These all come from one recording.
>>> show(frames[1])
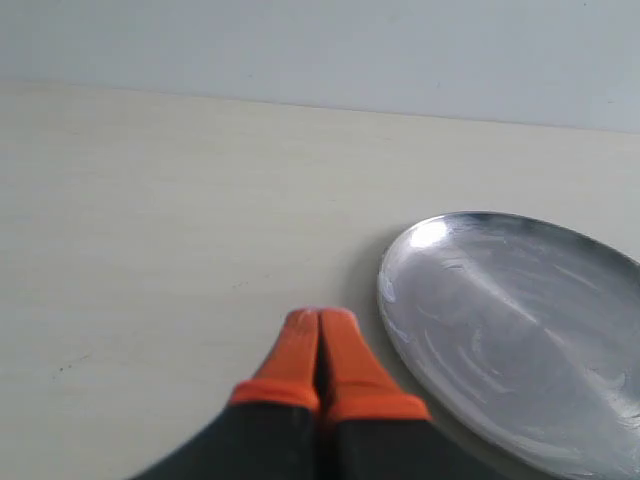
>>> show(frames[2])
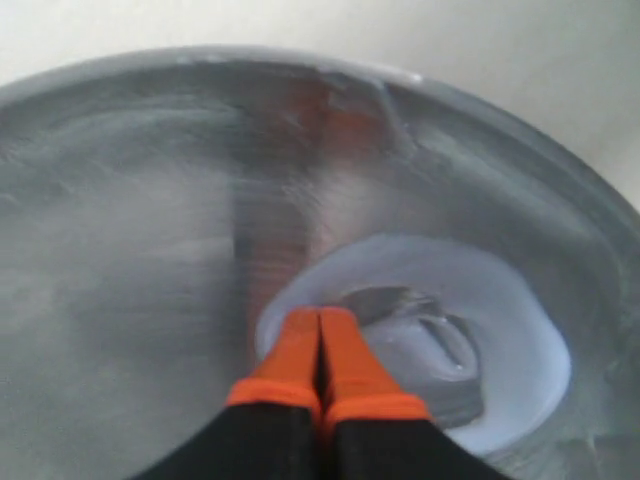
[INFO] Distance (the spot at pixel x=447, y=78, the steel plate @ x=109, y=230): 3.4 in
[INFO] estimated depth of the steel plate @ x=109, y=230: 4.5 in
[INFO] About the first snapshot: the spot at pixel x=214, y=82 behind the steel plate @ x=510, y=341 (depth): 11.1 in
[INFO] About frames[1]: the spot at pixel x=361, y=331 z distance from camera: 13.7 in
